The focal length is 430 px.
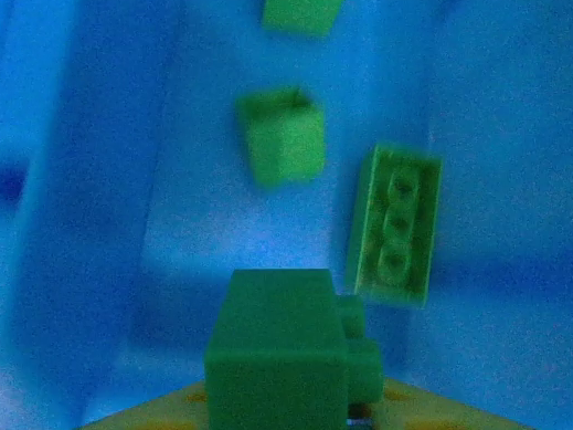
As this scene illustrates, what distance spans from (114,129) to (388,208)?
112 millimetres

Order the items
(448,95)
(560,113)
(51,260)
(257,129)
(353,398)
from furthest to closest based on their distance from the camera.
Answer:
(448,95)
(257,129)
(560,113)
(51,260)
(353,398)

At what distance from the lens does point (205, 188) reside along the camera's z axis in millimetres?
192

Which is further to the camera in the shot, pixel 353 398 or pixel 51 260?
pixel 51 260

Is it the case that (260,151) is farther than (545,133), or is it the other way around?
(260,151)

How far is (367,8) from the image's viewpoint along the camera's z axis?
21.8 centimetres

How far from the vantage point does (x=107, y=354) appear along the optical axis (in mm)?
147

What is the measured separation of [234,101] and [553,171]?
13.2cm

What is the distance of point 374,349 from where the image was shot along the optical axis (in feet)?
0.236

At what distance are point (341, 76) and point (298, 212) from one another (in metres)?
0.070

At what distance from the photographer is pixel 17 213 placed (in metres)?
0.077

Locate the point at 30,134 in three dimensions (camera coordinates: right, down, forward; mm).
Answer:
(-47, -15, 80)

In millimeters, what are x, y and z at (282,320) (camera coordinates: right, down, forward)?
(-1, 16, 65)

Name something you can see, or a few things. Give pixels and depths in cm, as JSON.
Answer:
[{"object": "dark green lego", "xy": [272, 369], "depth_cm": 5.6}]

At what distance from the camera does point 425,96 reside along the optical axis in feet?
0.700

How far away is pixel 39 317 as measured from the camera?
0.286 feet

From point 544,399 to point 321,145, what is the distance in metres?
0.118

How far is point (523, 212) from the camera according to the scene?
136mm
